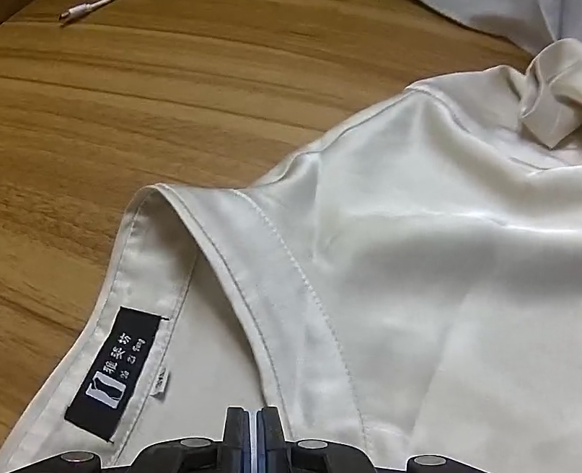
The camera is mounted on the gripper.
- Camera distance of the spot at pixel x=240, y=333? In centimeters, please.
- Somewhere near 20.2 centimeters.
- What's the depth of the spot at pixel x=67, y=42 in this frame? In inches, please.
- The camera is 14.1 inches from the spot at pixel x=67, y=42.
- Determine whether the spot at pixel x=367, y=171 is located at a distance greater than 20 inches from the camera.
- no
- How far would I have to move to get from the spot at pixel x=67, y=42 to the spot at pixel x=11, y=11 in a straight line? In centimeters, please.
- Looks like 9.9 centimeters.
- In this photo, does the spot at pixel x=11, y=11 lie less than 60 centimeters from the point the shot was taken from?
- yes
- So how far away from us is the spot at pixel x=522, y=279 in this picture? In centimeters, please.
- The camera is 22.4 centimeters from the spot at pixel x=522, y=279.
